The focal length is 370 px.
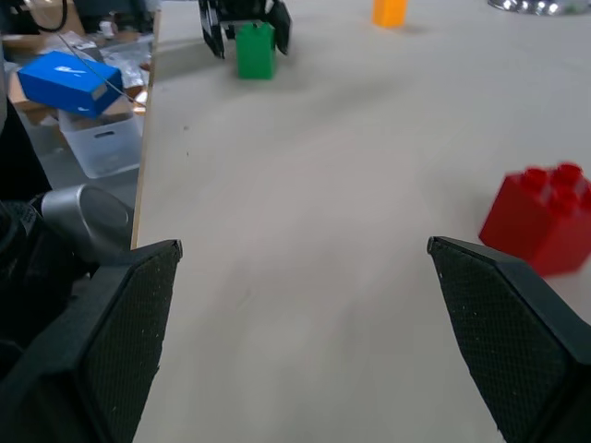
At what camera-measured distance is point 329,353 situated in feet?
0.478

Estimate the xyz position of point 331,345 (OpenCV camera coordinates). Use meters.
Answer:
(0.016, 0.051, 0.148)

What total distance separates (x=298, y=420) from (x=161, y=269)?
7.6cm

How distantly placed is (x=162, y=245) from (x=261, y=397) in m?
0.072

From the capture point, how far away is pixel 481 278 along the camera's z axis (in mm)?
79

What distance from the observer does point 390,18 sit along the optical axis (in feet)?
1.583

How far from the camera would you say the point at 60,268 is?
0.372 meters

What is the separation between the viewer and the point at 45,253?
0.356 metres

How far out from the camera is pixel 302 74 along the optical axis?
37.9cm

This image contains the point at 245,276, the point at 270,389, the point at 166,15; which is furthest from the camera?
the point at 166,15

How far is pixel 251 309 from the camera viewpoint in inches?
6.43

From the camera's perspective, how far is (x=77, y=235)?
0.402m

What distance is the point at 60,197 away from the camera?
0.407 metres

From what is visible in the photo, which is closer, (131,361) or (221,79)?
(131,361)

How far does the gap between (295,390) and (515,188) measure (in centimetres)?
13.6

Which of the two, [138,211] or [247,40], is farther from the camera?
[247,40]

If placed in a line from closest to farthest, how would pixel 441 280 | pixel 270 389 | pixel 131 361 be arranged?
pixel 131 361 < pixel 441 280 < pixel 270 389

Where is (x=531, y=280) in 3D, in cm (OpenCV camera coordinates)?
(4.8, 1.2, 7.1)

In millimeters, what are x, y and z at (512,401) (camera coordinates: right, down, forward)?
(42, 34, 68)

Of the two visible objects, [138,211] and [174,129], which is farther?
[174,129]

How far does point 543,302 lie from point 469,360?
0.024 m

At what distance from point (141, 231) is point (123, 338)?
155 mm

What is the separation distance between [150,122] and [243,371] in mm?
249
